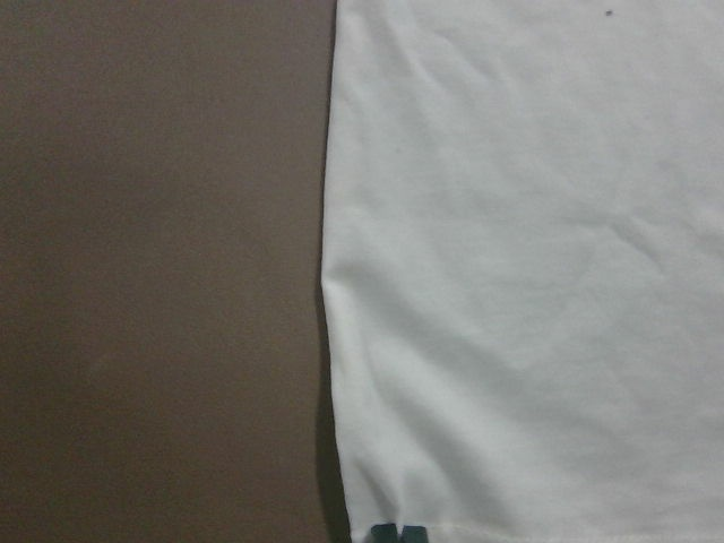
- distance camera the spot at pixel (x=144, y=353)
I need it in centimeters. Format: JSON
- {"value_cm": 16.2}
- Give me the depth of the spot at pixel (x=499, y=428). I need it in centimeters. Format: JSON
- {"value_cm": 16.8}
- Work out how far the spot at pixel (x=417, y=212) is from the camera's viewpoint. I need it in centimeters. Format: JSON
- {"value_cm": 17.5}
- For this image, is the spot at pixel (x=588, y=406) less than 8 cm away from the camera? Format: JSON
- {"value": false}
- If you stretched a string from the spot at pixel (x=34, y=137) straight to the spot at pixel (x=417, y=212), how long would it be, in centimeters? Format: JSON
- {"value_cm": 12.6}
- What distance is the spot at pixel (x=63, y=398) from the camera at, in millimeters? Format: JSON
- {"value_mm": 158}
